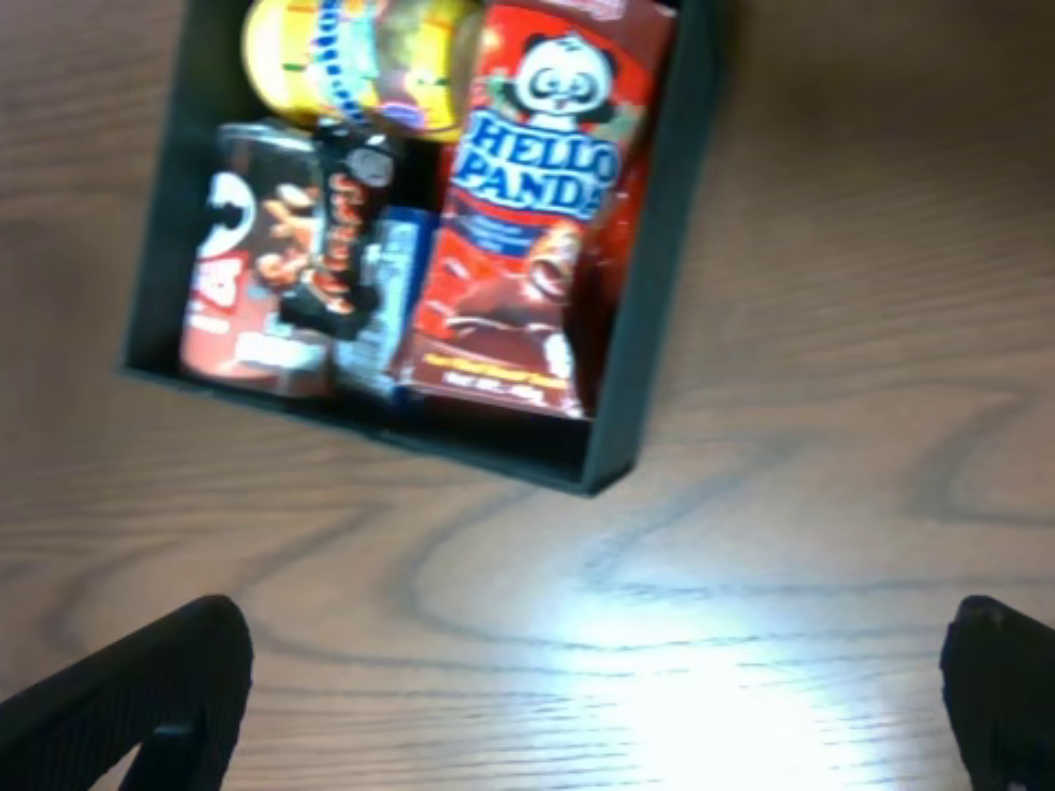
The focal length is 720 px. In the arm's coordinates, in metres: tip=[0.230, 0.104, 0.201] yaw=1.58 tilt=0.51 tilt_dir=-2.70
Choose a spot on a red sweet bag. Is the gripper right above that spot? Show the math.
Red sweet bag: pixel (572, 51)
Going straight down, the gripper lands at: (709, 489)
Error right in the image ≈ -0.036 m
Error up in the image ≈ 0.145 m
Image right, in the arm's axes = (cos(yaw), sin(yaw)) = (cos(1.58), sin(1.58)) = (-0.009, 1.000)
Image up, in the arm's axes = (-sin(yaw), cos(yaw)) = (-1.000, -0.009)
Move = error right × image right + error up × image up = -0.036 × (-0.009, 1.000) + 0.145 × (-1.000, -0.009) = (-0.145, -0.037) m
Goal = tip + move = (0.230, 0.104) + (-0.145, -0.037) = (0.085, 0.067) m
Length of the move = √((-0.145)² + (-0.037)²) = 0.150 m
Lined up (within 0.02 m)? 0.150 ≥ 0.02, so no
